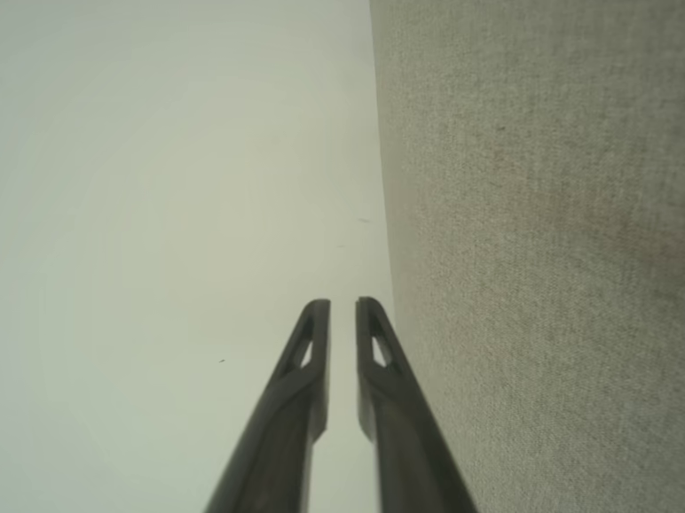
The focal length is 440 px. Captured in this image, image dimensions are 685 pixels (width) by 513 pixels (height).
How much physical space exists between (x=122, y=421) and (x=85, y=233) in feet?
1.02

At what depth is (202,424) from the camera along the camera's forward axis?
695 millimetres

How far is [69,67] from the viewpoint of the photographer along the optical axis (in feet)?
1.56

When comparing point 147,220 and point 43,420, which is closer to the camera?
point 147,220

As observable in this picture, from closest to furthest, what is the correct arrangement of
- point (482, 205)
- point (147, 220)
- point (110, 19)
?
point (482, 205), point (110, 19), point (147, 220)

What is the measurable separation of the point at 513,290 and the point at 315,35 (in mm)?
415

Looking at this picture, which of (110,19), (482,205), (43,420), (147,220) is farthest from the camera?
(43,420)

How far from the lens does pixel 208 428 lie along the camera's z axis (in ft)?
2.30

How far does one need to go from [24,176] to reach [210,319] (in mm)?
279

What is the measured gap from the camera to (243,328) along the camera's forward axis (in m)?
0.63

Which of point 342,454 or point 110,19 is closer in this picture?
point 110,19

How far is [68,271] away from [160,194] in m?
0.16

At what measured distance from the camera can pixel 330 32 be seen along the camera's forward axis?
0.49 metres

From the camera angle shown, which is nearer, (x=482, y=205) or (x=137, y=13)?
(x=482, y=205)

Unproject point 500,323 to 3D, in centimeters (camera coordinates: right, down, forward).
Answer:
(7.2, 3.1, 19.6)

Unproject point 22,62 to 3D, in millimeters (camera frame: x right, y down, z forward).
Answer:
(-337, -205, 465)

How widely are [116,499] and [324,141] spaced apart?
2.114 ft

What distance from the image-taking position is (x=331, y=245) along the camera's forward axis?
600 millimetres

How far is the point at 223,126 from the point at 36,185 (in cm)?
22.9

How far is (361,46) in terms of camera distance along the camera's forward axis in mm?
499

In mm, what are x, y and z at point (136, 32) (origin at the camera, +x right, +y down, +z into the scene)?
(-218, -238, 469)

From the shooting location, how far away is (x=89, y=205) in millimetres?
536

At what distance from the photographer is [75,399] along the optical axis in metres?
0.65
